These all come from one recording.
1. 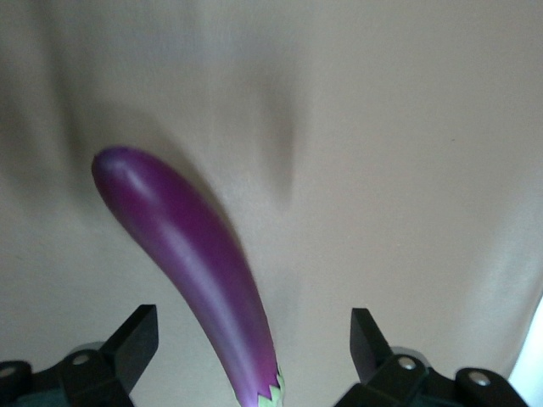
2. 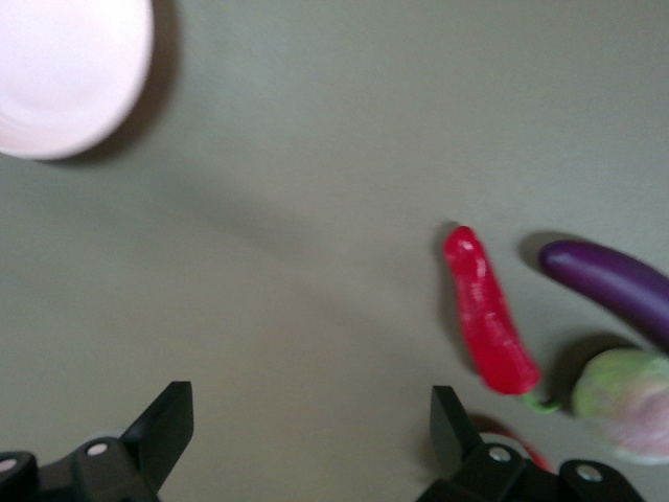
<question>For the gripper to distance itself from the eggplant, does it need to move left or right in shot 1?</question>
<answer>right</answer>
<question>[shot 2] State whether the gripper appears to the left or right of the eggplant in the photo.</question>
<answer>left</answer>
